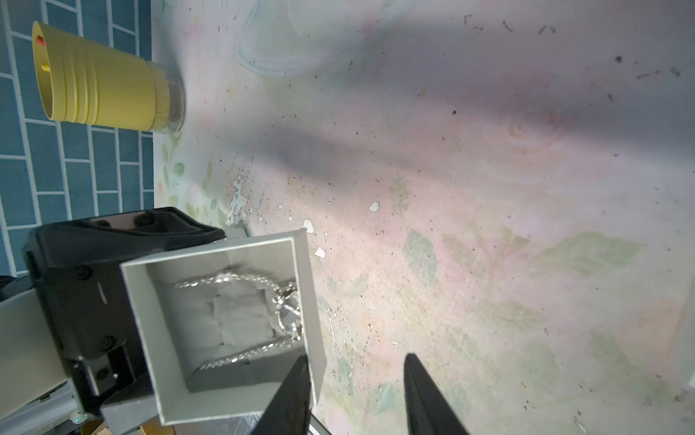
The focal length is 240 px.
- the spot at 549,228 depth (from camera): 18 cm.
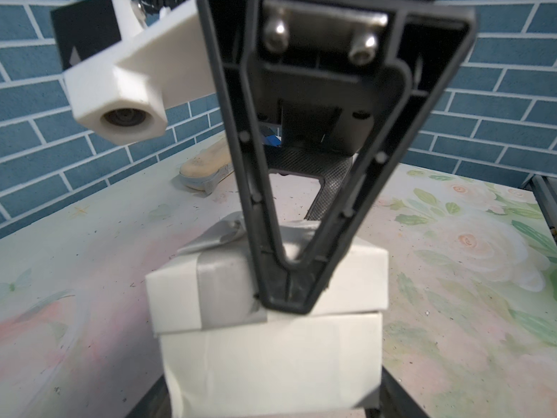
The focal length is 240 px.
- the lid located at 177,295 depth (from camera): 7 cm.
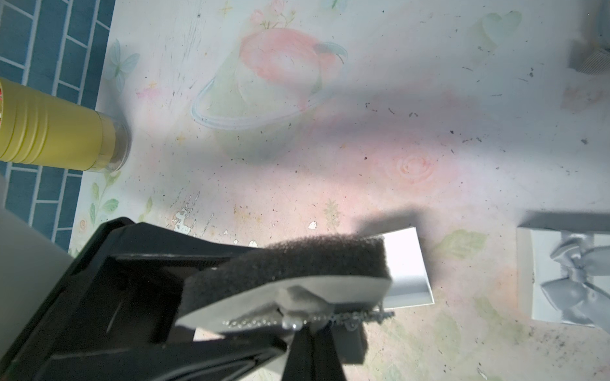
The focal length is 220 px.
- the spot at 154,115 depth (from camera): 43 cm.
